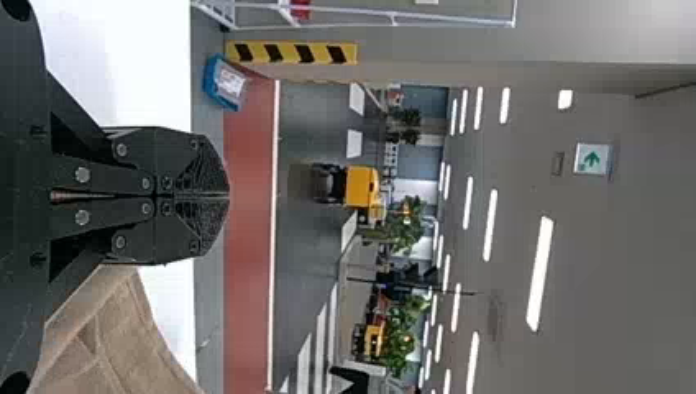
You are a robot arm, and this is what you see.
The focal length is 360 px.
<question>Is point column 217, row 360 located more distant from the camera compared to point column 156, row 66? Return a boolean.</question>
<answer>true</answer>
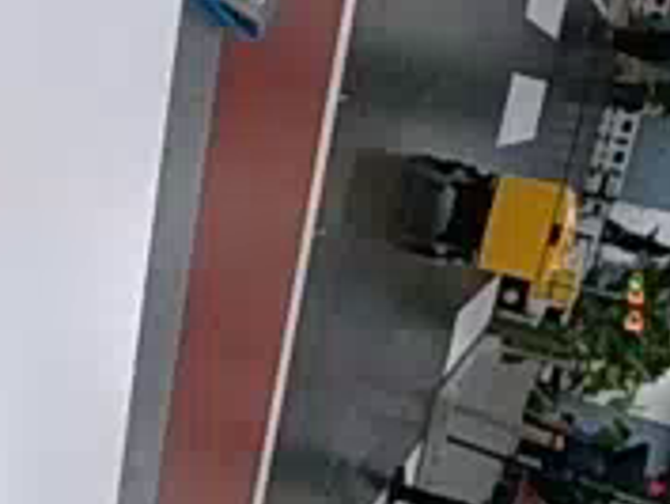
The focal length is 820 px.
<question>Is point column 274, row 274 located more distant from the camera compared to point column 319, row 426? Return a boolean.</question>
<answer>false</answer>
